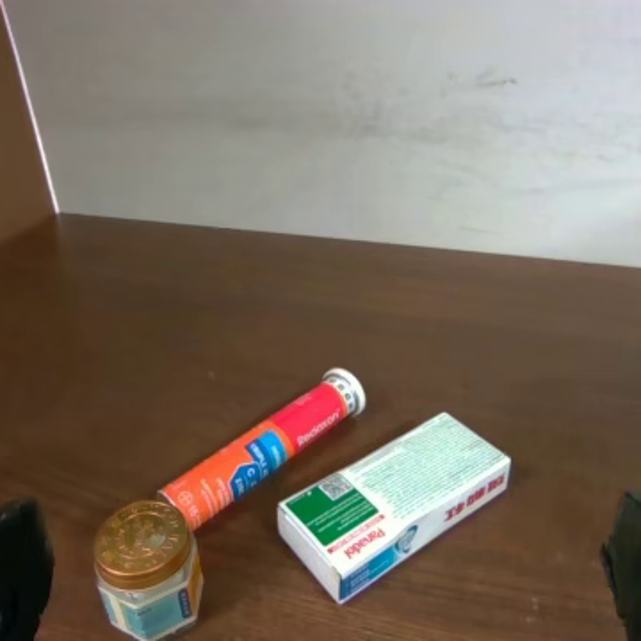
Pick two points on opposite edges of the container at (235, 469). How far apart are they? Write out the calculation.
Physical span ≈ 2.6 cm
Edges: (252, 429), (279, 467)
Apparent span = √((279 − 252)² + (467 − 429)²) = 47 px
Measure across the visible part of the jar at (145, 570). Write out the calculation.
Physical span ≈ 4.0 cm
Edges: (98, 580), (198, 560)
Apparent span = √((198 − 98)² + (580 − 560)²) = 102 px
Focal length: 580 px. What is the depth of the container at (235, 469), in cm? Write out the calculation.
Depth = focal length × physical span ÷ apparent span = 580 × 2.6 ÷ 47 = 32.1 cm
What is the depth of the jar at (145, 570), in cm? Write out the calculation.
Depth = focal length × physical span ÷ apparent span = 580 × 4.0 ÷ 102 = 22.7 cm
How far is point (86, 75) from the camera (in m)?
0.65
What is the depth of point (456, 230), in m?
0.61
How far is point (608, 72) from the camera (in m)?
0.51
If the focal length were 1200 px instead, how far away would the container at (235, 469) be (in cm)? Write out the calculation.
Depth = focal length × physical span ÷ apparent span = 1200 × 2.6 ÷ 47 = 66.4 cm
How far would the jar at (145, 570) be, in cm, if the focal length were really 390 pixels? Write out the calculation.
Depth = focal length × physical span ÷ apparent span = 390 × 4.0 ÷ 102 = 15.3 cm
